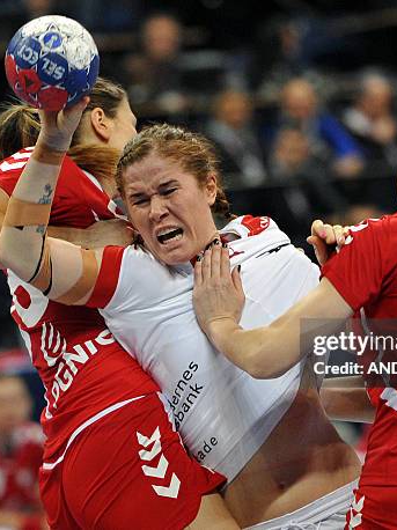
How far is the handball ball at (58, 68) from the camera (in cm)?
605.5
